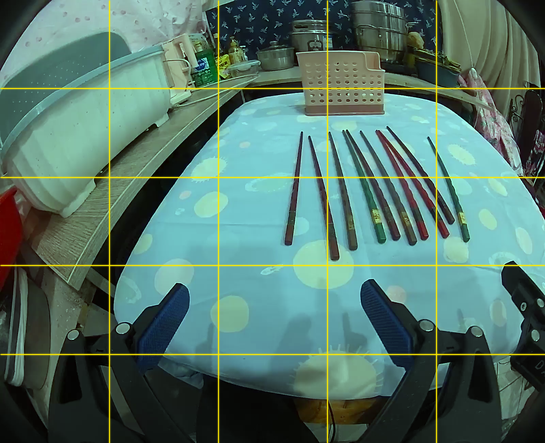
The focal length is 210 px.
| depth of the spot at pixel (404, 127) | 13 in |
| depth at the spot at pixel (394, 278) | 6 in |
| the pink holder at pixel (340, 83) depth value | 14 in |
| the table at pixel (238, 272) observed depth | 8 in |
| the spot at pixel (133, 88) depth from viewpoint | 10 in |
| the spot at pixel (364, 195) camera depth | 9 in |
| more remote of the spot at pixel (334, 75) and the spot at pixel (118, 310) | the spot at pixel (334, 75) |
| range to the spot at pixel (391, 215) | 8 in |
